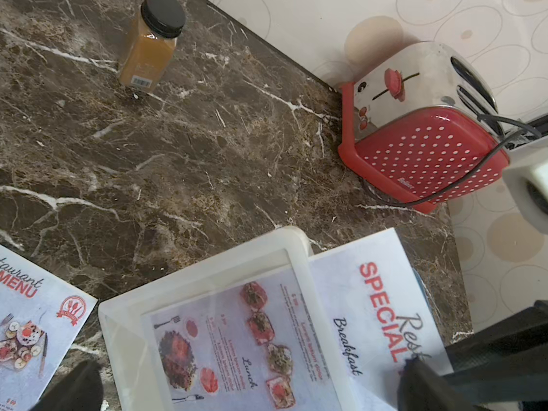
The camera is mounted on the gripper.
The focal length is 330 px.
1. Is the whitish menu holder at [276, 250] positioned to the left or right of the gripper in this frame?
For the whitish menu holder at [276, 250], it's right.
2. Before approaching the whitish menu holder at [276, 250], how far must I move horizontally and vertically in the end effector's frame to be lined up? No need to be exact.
Shift 0.02 m right and 0.02 m down.
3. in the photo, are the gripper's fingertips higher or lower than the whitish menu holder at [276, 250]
The gripper's fingertips are lower in the photo.
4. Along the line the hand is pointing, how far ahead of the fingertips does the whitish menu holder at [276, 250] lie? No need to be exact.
Approx. 0.09 m.
